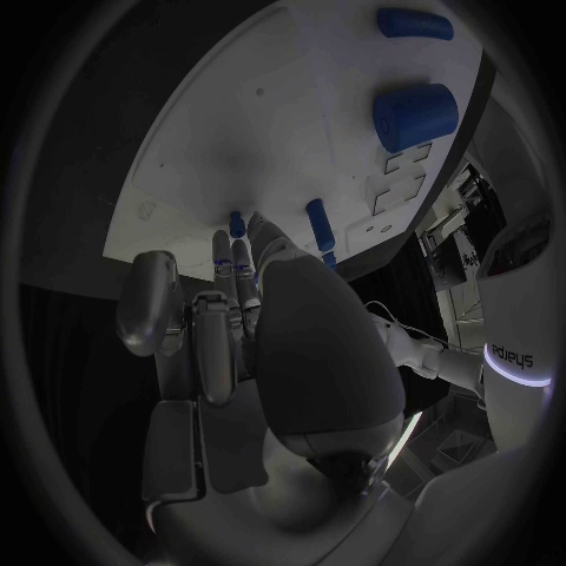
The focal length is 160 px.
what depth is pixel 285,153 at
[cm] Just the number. 9.0
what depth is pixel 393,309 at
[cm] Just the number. 117.6
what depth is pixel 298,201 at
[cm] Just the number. 13.3
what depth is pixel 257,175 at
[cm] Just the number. 9.8
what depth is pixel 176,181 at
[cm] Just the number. 7.7
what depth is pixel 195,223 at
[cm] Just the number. 12.8
